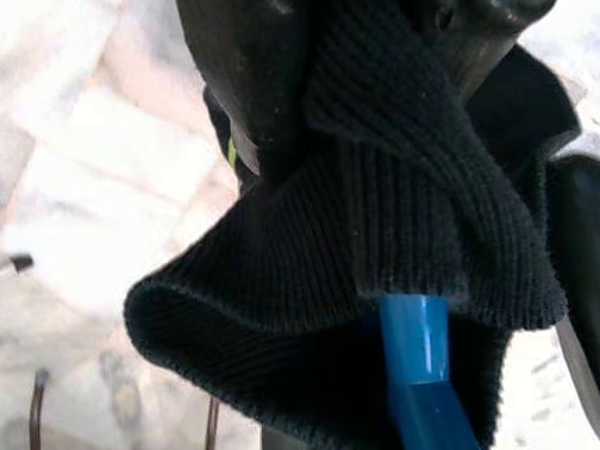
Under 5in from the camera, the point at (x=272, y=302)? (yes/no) Yes.
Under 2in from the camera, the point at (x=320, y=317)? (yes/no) No.
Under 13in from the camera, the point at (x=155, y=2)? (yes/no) No.
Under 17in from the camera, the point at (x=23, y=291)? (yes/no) No.
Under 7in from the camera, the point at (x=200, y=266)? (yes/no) Yes.
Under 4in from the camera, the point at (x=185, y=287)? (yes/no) Yes.
